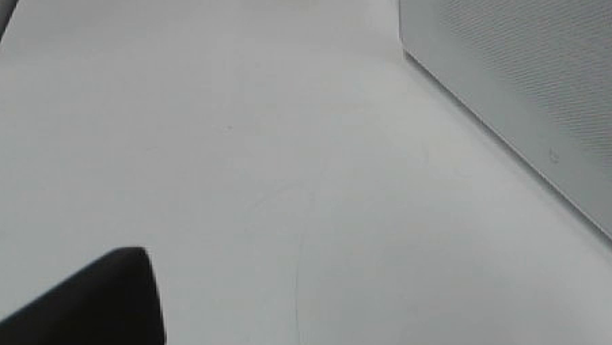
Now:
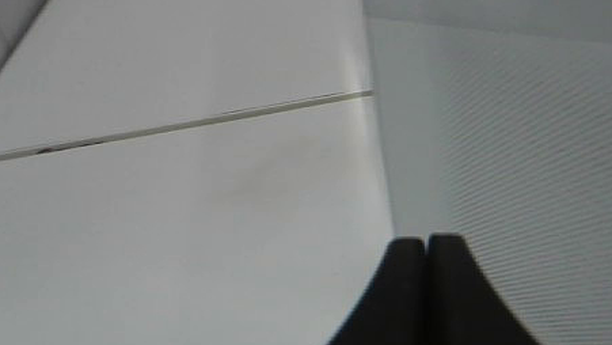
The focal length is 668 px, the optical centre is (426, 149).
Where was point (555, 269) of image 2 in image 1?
[498, 19]
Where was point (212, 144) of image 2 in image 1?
out of view
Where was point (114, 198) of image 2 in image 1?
out of view
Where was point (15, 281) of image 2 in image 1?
[112, 25]
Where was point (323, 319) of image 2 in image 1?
[341, 67]
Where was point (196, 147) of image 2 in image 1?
out of view
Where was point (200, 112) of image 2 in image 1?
out of view
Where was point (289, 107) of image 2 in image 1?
out of view
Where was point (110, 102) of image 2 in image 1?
out of view
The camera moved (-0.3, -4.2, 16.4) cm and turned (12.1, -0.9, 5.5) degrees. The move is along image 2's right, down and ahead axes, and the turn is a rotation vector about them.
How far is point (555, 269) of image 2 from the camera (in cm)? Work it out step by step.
Same point in image 1: (498, 19)
Lens distortion: small
Without the rotation = (498, 19) rotated by (-12.1, 0.9, -5.5) degrees = (501, 155)
Shift in y = 155 - 269 = -114 px
Pixels from centre = 155 - 149 = 6 px
Depth = (focal length * move down - pixels from centre * move ahead) / shift = (668 * (-4.2) - 6 * 16.4) / (-114) = (-2805.6 - 98.4) / (-114) = -2904 / (-114) = 25.5 cm
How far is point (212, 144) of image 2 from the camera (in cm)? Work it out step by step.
Same point in image 1: out of view, so can't triangulate
Depth: about 55.0 cm
